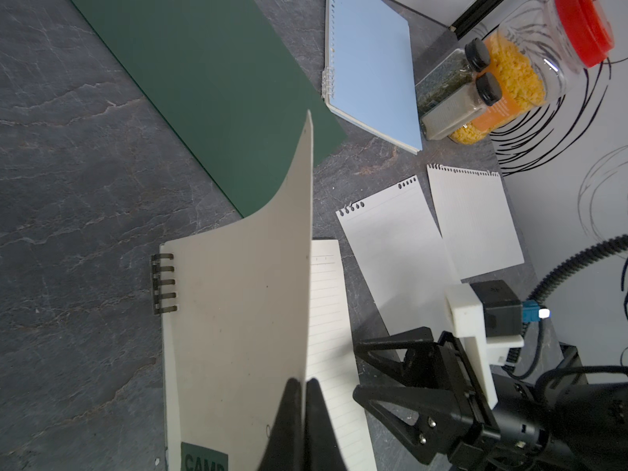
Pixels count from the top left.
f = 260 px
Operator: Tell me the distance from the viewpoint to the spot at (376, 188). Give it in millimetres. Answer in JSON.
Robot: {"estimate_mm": 368}
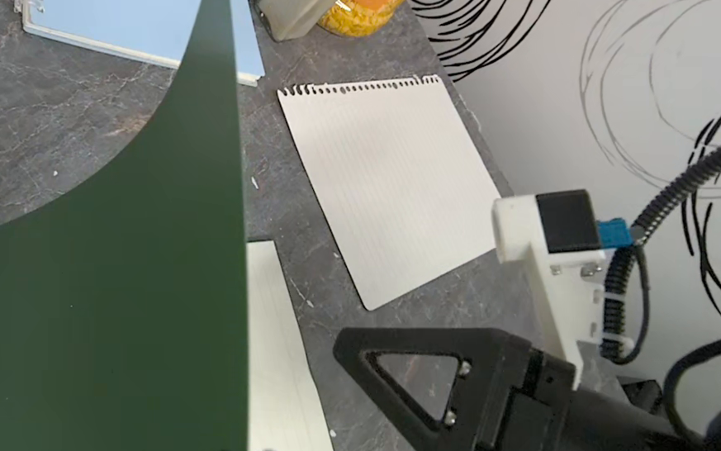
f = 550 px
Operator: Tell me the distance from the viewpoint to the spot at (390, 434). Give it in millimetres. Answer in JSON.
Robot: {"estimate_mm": 411}
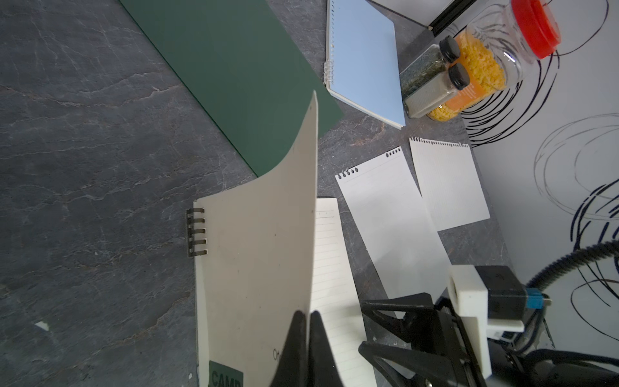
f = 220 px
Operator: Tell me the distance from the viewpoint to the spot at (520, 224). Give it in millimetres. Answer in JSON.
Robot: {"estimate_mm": 560}
